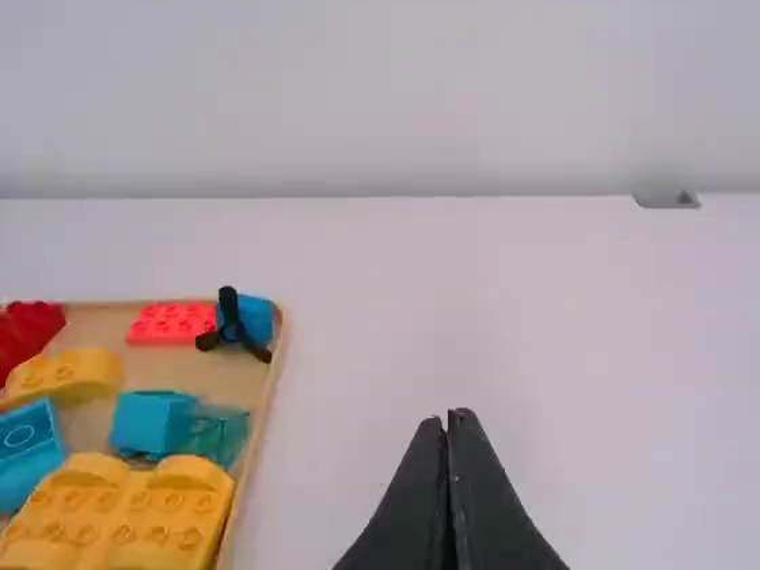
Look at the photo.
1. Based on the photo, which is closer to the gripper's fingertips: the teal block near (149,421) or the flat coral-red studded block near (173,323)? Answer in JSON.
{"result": "teal block"}
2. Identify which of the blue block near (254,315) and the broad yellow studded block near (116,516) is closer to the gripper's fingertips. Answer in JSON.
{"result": "broad yellow studded block"}
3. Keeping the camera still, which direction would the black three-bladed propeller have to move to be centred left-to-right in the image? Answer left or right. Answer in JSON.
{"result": "right"}
